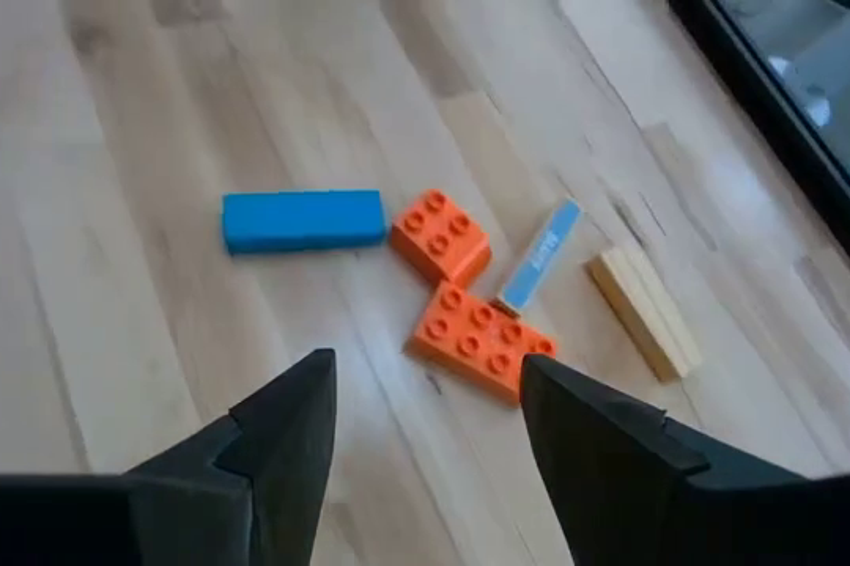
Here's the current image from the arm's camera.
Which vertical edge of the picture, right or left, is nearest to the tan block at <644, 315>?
right
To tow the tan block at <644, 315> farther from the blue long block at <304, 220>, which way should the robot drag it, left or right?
right
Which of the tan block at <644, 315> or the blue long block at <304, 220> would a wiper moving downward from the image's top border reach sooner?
the blue long block
